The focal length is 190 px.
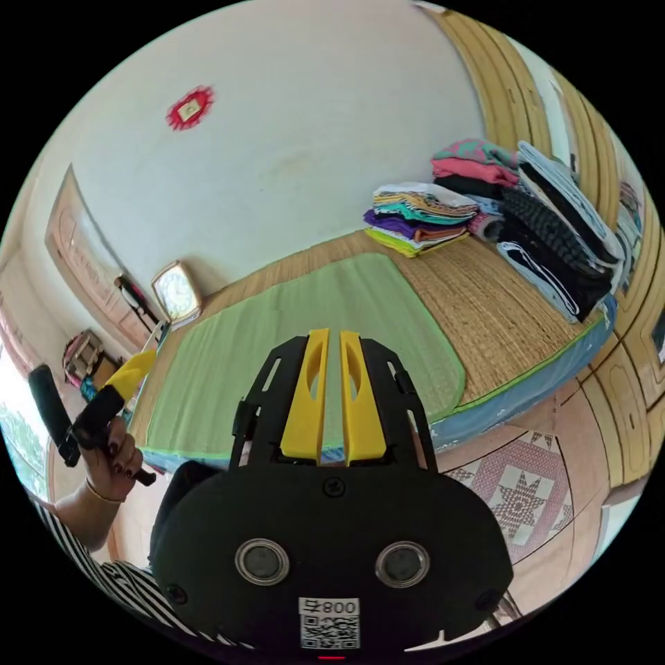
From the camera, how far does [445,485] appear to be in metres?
0.04

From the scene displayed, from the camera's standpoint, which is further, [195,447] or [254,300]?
[254,300]

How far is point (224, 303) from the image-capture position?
33.78 inches

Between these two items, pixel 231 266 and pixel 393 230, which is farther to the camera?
pixel 231 266

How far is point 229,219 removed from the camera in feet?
2.39

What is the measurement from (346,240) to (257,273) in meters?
0.48

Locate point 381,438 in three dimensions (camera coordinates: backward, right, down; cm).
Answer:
(-6.3, 1.6, 3.6)

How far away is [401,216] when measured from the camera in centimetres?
53.9

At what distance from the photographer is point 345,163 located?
618 mm

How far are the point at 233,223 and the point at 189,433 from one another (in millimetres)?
887

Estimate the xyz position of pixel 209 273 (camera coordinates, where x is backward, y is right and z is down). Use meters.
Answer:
(-0.915, -0.709, -0.354)

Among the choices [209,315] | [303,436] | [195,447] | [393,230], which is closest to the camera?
[303,436]

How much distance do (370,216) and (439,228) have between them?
0.30 meters

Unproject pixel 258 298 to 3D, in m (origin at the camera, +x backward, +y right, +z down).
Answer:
(-0.755, -0.321, -0.159)

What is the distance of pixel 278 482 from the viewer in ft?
0.14

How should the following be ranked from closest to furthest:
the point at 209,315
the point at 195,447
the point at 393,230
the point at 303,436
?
the point at 303,436 → the point at 195,447 → the point at 393,230 → the point at 209,315

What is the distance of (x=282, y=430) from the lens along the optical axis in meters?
0.06

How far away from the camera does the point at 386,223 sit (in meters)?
0.63

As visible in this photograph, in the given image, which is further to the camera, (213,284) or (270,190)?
(213,284)

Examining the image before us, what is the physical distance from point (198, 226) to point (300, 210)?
1.704ft

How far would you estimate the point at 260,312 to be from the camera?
0.69m

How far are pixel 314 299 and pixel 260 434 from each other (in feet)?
1.93

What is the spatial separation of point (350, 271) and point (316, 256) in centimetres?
25.5
